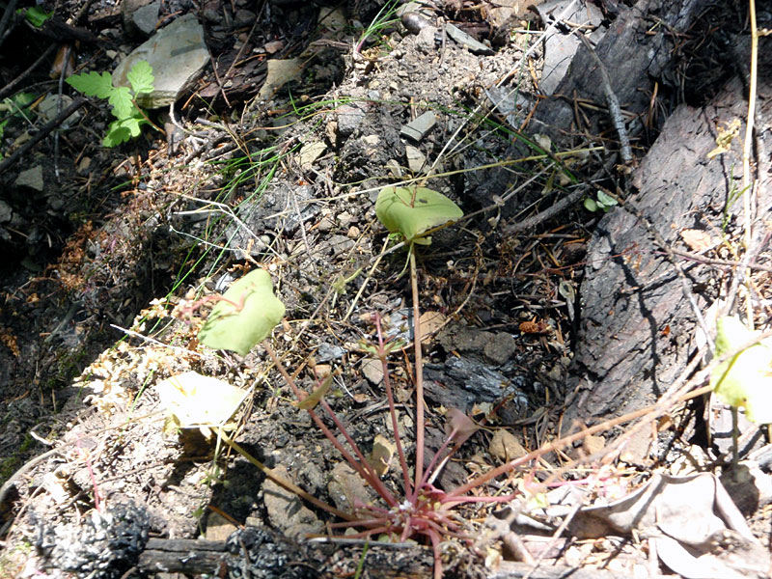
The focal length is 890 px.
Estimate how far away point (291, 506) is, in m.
0.28
